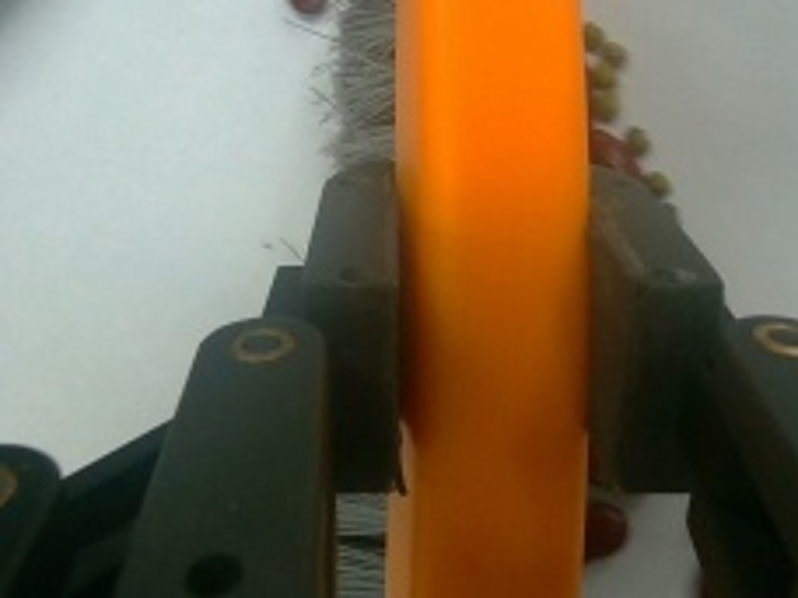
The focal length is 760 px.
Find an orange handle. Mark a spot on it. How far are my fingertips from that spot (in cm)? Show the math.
Where the fingertips would meet: at (482, 278), depth ≈ 11.2 cm
Orange handle: at (491, 113), depth ≈ 8.2 cm
Forward = object depth - fingertip depth = 8.2 - 11.2 = -3.0 cm
Right of the fingertips ≈ -0.1 cm
Down from the fingertips ≈ -1.9 cm
Straight-line distance = √(forward² + right² + down²) = √((-3.0)² + (-0.1)² + (-1.9)²) = 3.6 cm
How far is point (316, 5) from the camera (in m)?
0.172
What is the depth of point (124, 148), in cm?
18.0
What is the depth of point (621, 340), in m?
0.078
